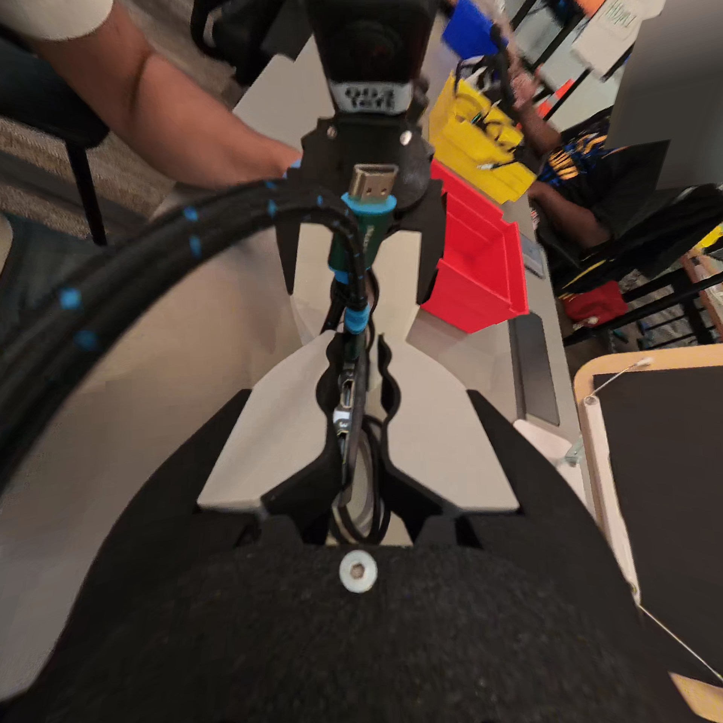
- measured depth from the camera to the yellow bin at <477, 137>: 71.0 cm
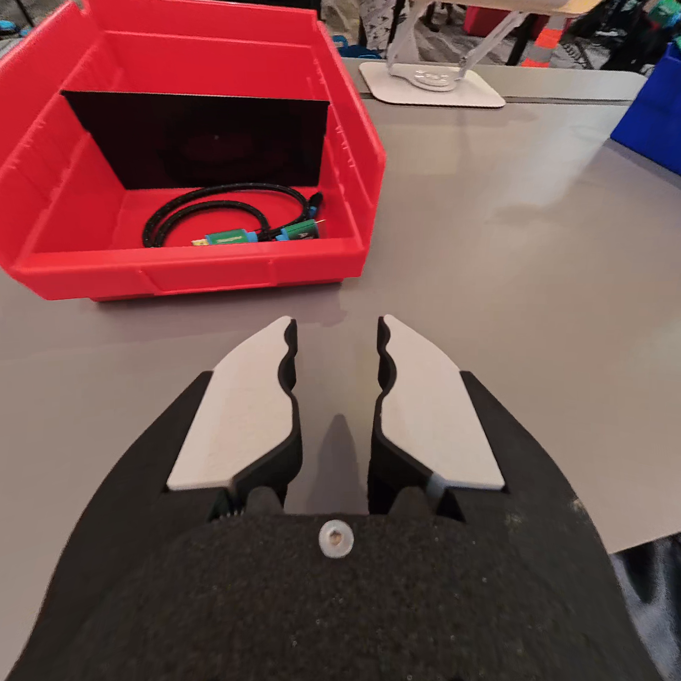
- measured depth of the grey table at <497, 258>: 27.5 cm
